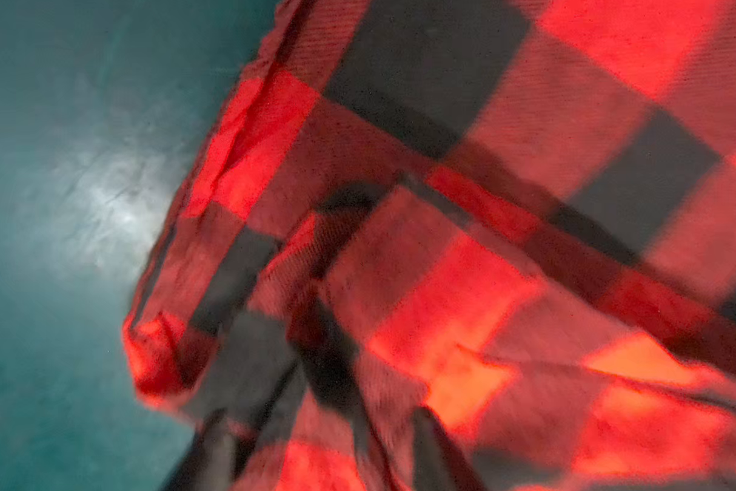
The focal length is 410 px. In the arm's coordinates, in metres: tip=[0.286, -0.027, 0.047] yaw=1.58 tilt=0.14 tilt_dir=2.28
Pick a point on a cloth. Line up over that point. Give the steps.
Cloth: pixel (563, 106)
Spot straight below the gripper: (308, 361)
Error right in the image ≈ 0.076 m
Error up in the image ≈ 0.065 m
Image right, in the arm's axes = (cos(yaw), sin(yaw)) = (cos(1.58), sin(1.58)) = (-0.009, 1.000)
Image up, in the arm's axes = (-sin(yaw), cos(yaw)) = (-1.000, -0.009)
Move = error right · image right + error up · image up = 0.076 · (-0.009, 1.000) + 0.065 · (-1.000, -0.009) = (-0.066, 0.075) m
Target = tip + move = (0.286, -0.027) + (-0.066, 0.075) = (0.220, 0.048) m
Distance to move = √((-0.066)² + 0.075²) = 0.100 m
Lined up already (within 0.02 m)? 0.100 ≥ 0.02, so no
